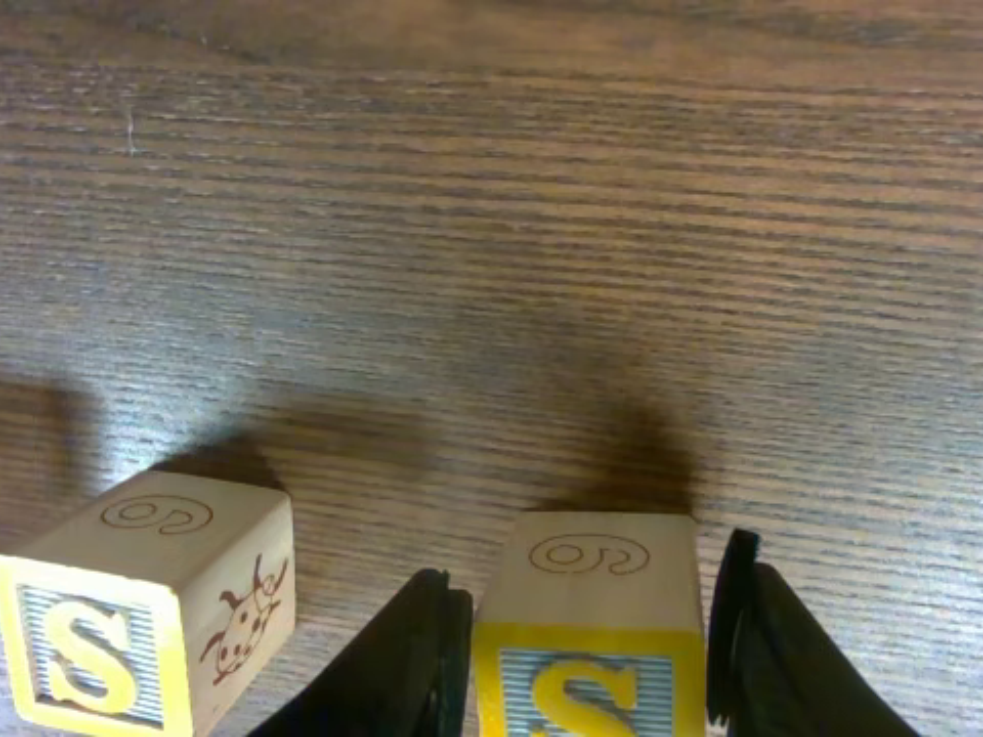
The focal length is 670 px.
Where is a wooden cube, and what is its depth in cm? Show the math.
Position in the image: (586, 641)
Edge pixels: (476, 624), (701, 624)
Span in pixels = 701 - 476 = 225 px
Physical span ≈ 2.9 cm
Distance from the camera = focal length * physical span / span in pixels = 670 * 2.9 / 225 = 8.6 cm
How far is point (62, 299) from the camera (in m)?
0.120
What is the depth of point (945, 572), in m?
0.107
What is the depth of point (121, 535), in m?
0.102
